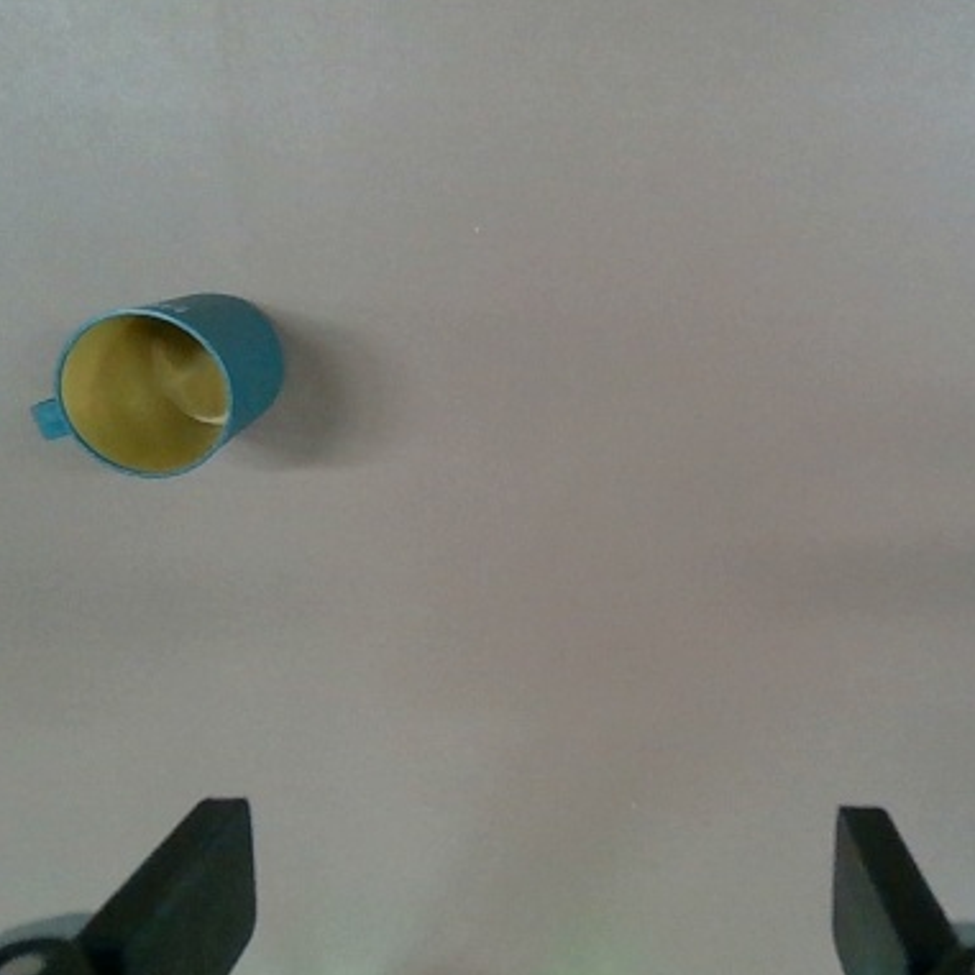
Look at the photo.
the handle horizontal side vs hand: left
forward distance from the jaw tips along the approach axis to the handle (centimeters): 32.5
